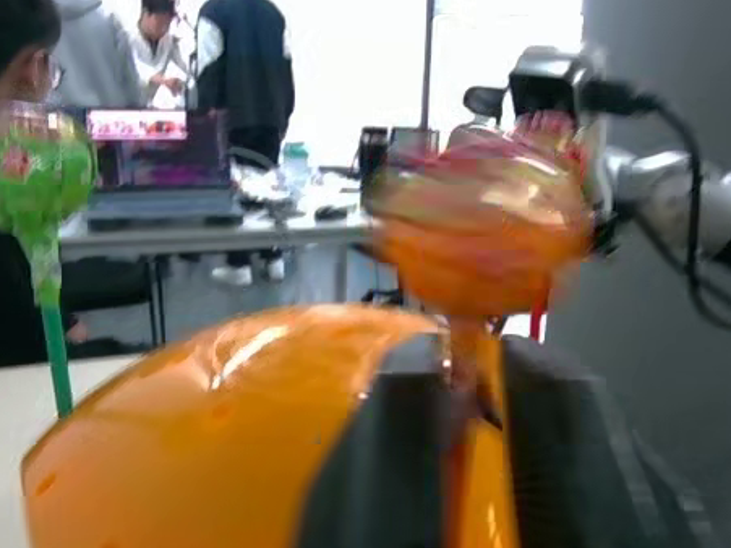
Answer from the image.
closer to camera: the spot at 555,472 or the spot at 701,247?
the spot at 555,472

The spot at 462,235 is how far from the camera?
3.4 inches

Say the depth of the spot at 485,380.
4.0 inches

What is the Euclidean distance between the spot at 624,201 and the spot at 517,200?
14.3 inches

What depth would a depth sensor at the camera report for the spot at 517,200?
3.5 inches

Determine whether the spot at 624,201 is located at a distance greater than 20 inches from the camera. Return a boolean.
false

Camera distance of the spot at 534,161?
3.8 inches

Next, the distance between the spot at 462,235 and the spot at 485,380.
1.1 inches

